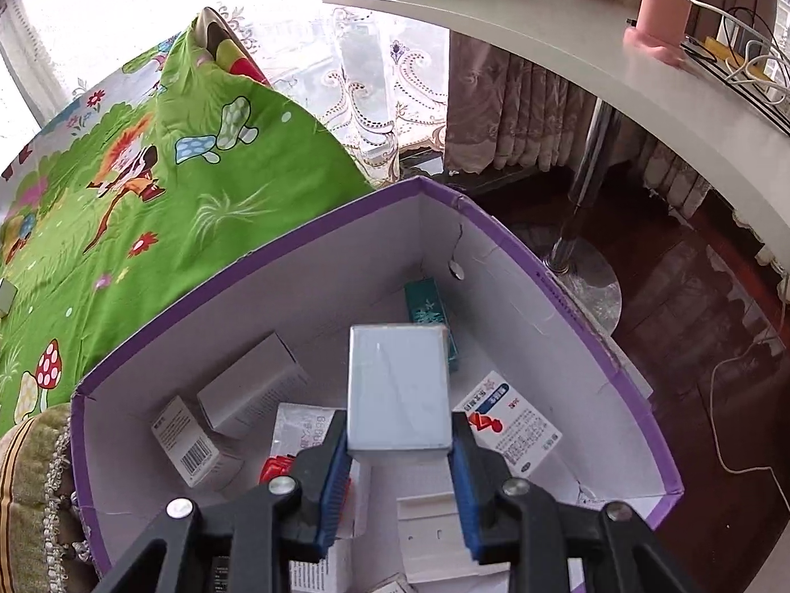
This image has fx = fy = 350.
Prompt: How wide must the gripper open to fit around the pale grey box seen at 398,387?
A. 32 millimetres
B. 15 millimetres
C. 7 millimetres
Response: A. 32 millimetres

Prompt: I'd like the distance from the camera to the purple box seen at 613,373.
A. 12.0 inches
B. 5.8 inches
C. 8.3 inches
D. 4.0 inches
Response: B. 5.8 inches

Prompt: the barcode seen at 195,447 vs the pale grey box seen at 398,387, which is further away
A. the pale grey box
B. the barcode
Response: B. the barcode

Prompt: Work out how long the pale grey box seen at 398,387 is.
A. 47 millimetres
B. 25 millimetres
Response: A. 47 millimetres

